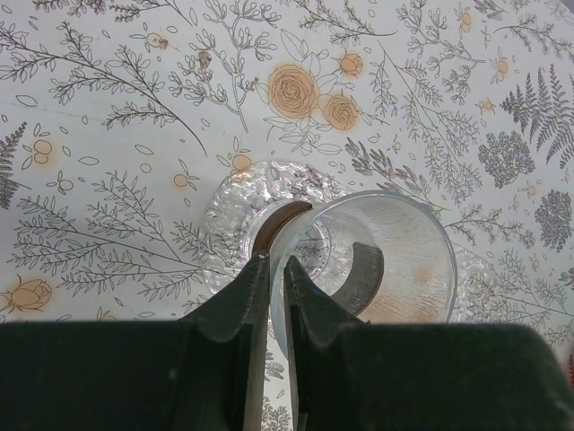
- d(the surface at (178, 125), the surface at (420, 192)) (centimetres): 20
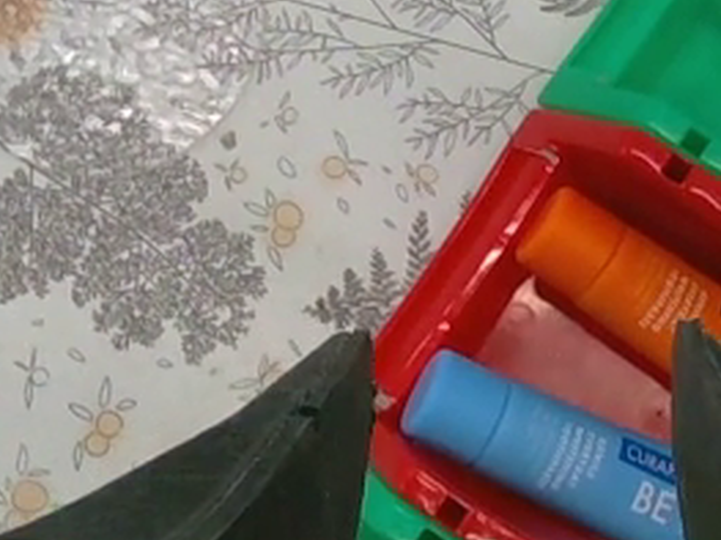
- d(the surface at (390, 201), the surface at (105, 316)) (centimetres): 11
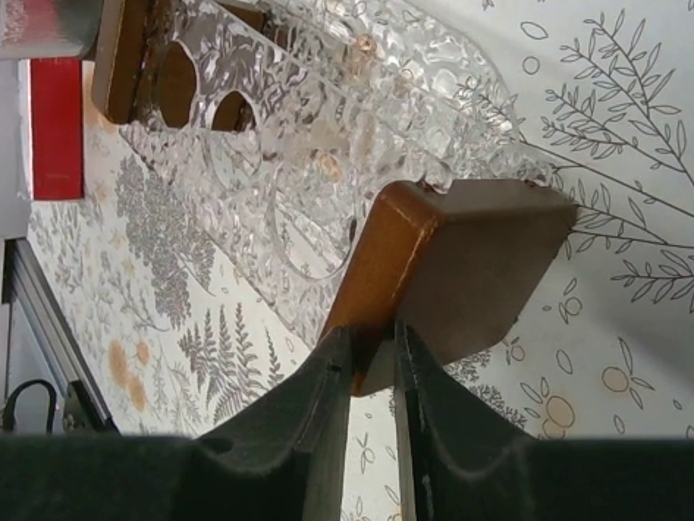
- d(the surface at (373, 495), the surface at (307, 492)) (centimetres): 23
